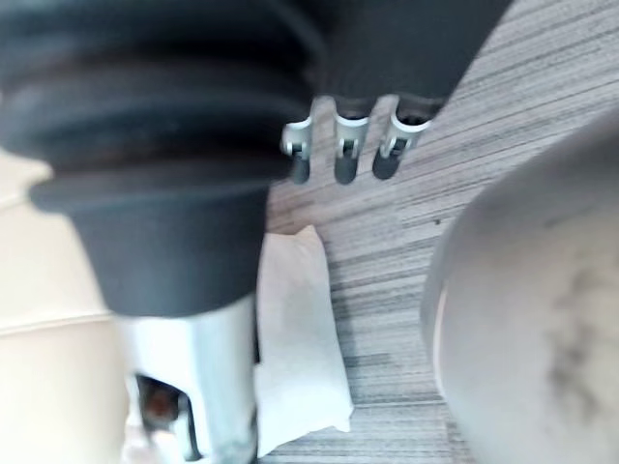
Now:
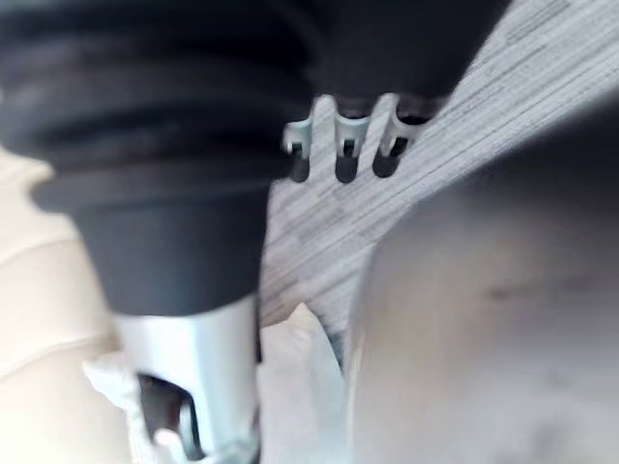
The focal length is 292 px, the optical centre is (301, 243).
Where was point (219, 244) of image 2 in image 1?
on the gripper
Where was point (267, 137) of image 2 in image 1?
on the gripper
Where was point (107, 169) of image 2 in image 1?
on the gripper
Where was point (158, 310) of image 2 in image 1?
on the gripper
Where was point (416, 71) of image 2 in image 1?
on the gripper
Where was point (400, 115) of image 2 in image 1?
on the gripper
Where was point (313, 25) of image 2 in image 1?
on the gripper
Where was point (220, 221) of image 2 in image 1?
on the gripper
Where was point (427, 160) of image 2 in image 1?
[488, 116]
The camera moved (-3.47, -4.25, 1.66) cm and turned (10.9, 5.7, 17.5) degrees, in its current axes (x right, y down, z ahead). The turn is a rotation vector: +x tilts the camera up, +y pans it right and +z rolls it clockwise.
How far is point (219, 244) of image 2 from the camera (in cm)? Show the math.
Same point in image 1: it moves with the camera, so can't triangulate
Depth ≈ 6.6 cm
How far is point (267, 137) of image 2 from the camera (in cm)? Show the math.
Same point in image 1: it moves with the camera, so can't triangulate
Depth ≈ 6.3 cm
